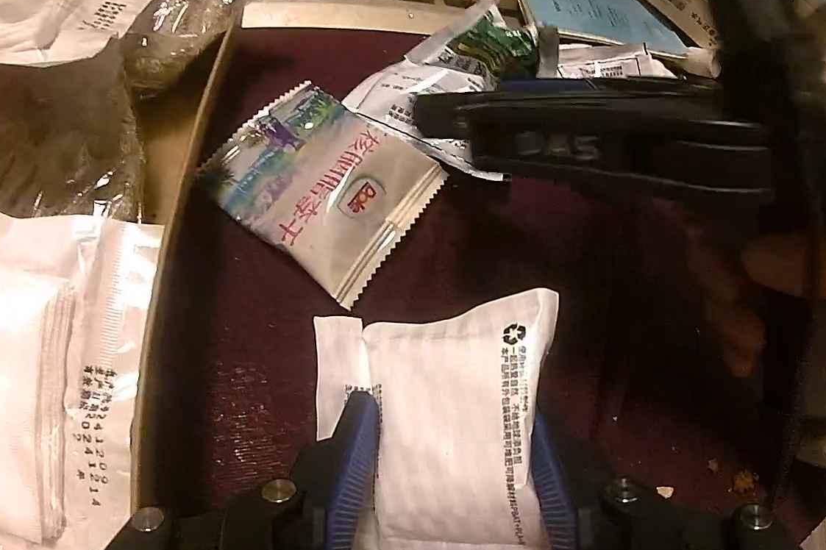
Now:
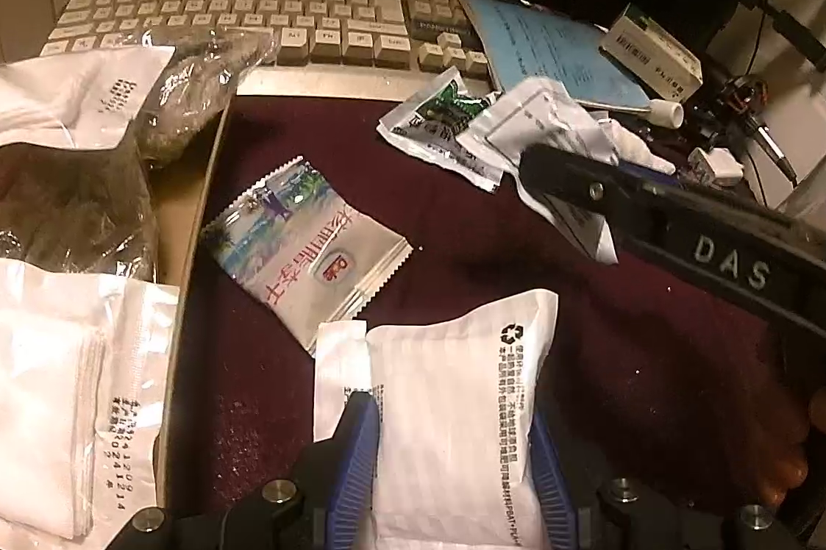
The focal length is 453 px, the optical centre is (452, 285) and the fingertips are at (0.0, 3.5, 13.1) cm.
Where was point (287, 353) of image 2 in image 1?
[301, 306]
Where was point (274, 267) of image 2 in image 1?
[287, 202]
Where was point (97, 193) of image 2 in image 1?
[75, 122]
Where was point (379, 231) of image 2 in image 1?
[410, 152]
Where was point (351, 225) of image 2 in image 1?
[378, 146]
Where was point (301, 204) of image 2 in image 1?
[313, 130]
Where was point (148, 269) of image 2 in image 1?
[131, 208]
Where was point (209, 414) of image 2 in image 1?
[207, 386]
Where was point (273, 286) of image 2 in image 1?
[288, 224]
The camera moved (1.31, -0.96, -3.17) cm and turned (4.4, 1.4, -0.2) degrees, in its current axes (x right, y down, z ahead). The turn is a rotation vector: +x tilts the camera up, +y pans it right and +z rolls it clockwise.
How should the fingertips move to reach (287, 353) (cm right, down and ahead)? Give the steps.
Match in image 1: (301, 306)
Lens distortion: too large to triangulate
Depth by eye ≈ 17.1 cm
Right of the camera ≈ -6.6 cm
Down from the camera ≈ 2.7 cm
Offset = (right, down, depth) − fingertips = (-6.6, 2.7, 17.1) − (0.0, 3.5, 13.1) = (-6.6, -0.8, 4.0) cm
Between the fingers? no
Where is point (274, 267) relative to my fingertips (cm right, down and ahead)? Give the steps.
Match in image 1: (287, 202)
Lens distortion: too large to triangulate
Depth by eye ≈ 17.9 cm
Right of the camera ≈ -7.4 cm
Down from the camera ≈ -0.8 cm
Offset = (right, down, depth) − fingertips = (-7.4, -0.8, 17.9) − (0.0, 3.5, 13.1) = (-7.4, -4.3, 4.8) cm
Between the fingers? no
